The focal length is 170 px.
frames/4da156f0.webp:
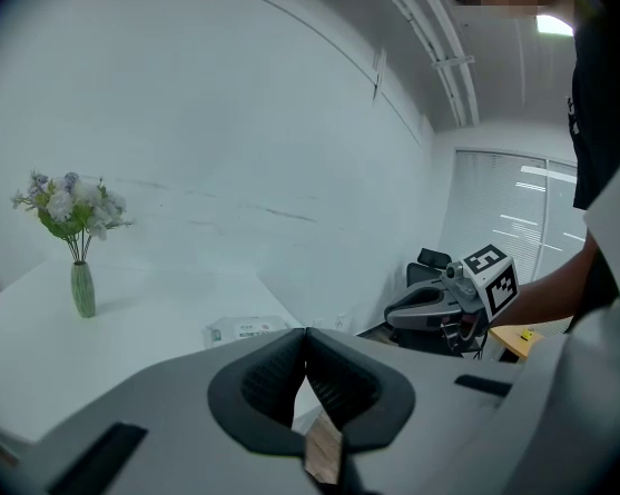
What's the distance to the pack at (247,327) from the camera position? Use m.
~0.366 m
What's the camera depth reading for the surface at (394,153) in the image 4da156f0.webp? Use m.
~1.320 m
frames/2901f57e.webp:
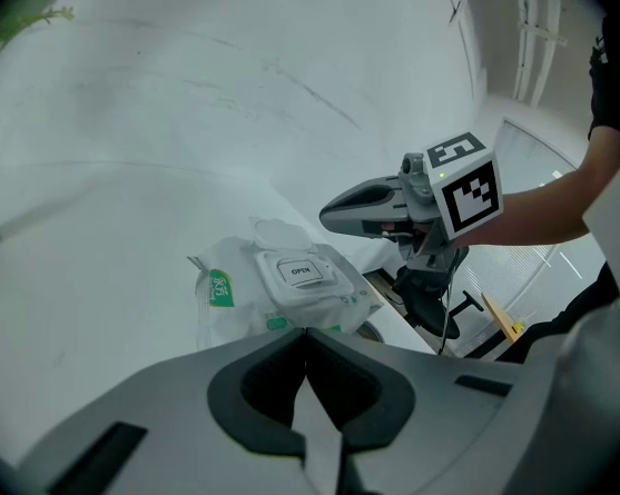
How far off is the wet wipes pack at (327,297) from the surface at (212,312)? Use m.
~0.099 m
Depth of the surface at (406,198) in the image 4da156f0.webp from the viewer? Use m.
~1.618 m
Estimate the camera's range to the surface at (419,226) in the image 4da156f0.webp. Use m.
~2.059 m
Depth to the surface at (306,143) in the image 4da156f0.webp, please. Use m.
~0.801 m
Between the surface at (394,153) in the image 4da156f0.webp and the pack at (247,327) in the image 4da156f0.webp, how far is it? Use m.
~1.688 m
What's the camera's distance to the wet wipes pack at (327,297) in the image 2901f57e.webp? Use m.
~0.153 m
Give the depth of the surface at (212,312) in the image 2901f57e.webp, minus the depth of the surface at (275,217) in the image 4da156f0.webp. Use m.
-0.708 m
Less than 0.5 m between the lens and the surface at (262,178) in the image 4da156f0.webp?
No
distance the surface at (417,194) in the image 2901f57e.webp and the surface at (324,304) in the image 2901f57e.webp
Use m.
~0.142 m
